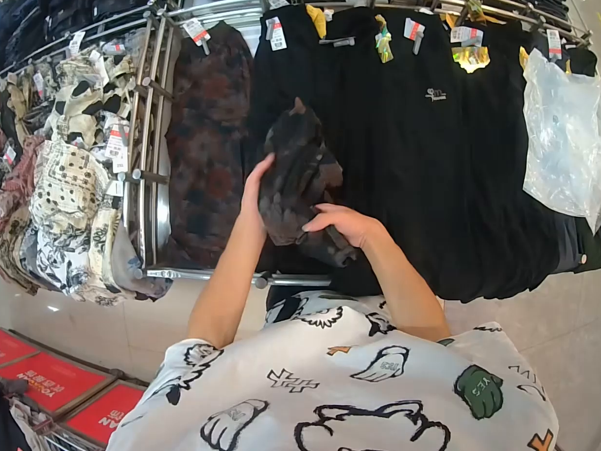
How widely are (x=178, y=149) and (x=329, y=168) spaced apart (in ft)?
1.466

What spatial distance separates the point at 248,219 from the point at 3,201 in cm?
90.0

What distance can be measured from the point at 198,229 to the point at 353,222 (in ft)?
1.396

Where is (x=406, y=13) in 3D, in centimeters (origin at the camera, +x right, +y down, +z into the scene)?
(27.4, -49.8, 55.3)

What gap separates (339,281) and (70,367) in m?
1.905

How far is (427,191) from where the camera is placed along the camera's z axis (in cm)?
63.7

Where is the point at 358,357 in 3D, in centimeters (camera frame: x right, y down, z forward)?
(7.9, 17.6, 36.6)

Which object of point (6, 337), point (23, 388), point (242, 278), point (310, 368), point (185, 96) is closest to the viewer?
point (310, 368)

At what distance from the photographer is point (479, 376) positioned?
0.787 ft

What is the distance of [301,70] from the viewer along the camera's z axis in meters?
0.681

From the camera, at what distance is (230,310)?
0.455 metres

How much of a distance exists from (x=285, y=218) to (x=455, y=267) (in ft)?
1.327

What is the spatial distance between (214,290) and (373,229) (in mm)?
273

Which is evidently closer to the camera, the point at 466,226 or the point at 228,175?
the point at 466,226

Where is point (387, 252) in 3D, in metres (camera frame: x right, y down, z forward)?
(0.140, 0.044, 0.466)

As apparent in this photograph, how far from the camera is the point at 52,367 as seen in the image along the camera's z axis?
127.2 cm

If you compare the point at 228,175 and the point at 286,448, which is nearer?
the point at 286,448

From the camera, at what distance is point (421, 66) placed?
609 millimetres

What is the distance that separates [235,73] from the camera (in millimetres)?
706

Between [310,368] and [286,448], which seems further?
[310,368]

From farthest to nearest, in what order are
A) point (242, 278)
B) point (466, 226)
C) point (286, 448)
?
point (466, 226) → point (242, 278) → point (286, 448)

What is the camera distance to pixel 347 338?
0.443m

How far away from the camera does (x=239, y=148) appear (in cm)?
72.0
